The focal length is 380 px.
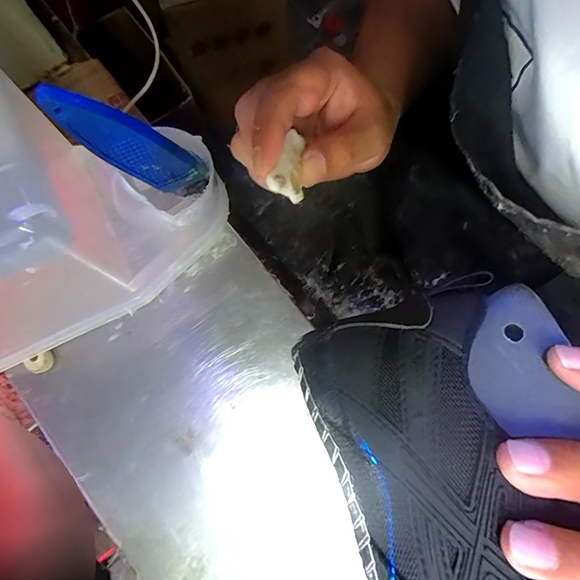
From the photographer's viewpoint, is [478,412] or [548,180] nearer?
[478,412]

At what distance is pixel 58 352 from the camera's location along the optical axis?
34.2 cm

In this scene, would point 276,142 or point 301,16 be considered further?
point 301,16

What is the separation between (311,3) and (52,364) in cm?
132.0

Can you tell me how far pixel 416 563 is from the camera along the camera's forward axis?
0.14 m

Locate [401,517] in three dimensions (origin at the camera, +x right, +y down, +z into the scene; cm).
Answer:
(4.1, 8.4, 14.1)

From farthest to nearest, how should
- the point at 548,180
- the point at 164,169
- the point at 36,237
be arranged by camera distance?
1. the point at 164,169
2. the point at 548,180
3. the point at 36,237

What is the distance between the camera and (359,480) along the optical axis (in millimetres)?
152

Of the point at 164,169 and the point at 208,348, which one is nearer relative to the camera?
the point at 164,169

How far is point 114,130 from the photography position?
0.24m

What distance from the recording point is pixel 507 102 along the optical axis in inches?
9.07

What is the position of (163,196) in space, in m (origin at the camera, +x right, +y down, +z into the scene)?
(-0.102, -0.076, 0.308)

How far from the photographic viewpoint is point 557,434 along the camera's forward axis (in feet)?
0.48

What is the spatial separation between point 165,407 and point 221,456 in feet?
0.21

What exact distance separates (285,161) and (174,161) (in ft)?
0.40

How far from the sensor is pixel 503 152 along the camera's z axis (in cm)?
24.0

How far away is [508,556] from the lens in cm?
12.6

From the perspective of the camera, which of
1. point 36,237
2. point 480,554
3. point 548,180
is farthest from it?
point 548,180

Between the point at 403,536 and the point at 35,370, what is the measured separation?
32.0cm

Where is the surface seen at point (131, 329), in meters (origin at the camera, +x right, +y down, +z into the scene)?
(-0.143, 0.035, 0.343)

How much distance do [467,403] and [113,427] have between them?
0.30 m

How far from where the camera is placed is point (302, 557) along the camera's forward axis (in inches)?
12.08

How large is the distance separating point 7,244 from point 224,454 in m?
0.23
